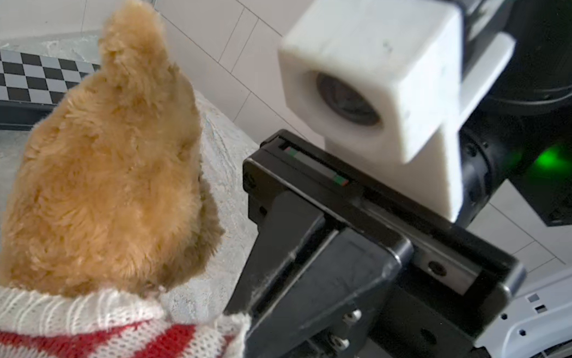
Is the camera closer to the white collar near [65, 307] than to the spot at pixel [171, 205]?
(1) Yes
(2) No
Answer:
1
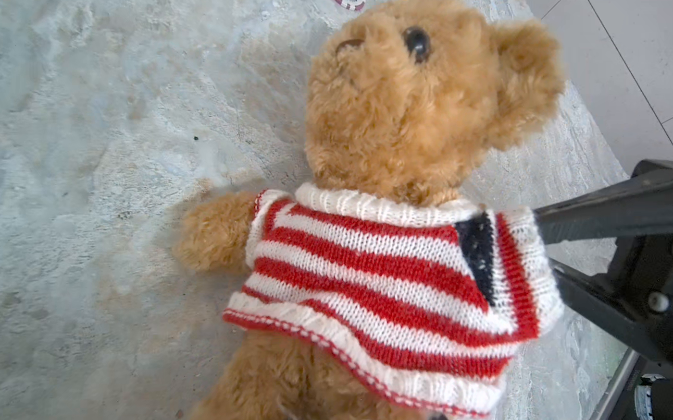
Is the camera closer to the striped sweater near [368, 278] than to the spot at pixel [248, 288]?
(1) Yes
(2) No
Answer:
1
